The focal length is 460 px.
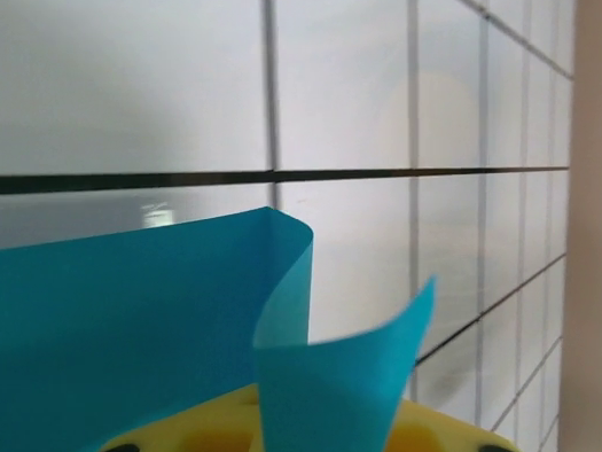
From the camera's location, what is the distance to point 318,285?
17.0 centimetres

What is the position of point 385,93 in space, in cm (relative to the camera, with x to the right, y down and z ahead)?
(3.8, -5.9, 20.1)

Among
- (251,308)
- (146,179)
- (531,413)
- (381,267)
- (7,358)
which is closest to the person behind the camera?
(7,358)

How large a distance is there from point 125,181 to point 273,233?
0.174 feet

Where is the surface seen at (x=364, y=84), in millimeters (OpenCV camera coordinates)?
(26, -58, 188)

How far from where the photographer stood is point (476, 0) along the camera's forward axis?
278 millimetres

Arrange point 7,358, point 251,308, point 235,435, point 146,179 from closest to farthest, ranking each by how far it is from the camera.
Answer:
1. point 235,435
2. point 7,358
3. point 146,179
4. point 251,308

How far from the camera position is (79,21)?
0.328ft

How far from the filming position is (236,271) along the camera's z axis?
0.447ft

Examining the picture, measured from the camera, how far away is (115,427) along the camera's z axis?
0.109 meters

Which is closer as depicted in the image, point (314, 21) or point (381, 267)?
point (314, 21)

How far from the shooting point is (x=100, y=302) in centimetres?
10.5

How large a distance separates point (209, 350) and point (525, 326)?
367 millimetres

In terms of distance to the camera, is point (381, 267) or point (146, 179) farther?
point (381, 267)

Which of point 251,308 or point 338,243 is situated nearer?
point 251,308

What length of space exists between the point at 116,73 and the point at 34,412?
0.254 ft

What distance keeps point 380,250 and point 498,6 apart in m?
0.218

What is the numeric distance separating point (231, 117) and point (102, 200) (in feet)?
0.152

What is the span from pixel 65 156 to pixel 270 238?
67mm

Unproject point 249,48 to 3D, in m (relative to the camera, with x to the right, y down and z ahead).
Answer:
(-0.016, -0.054, 0.138)

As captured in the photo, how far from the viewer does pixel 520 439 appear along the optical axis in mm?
414

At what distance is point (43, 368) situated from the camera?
0.096 meters

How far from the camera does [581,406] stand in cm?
59.9
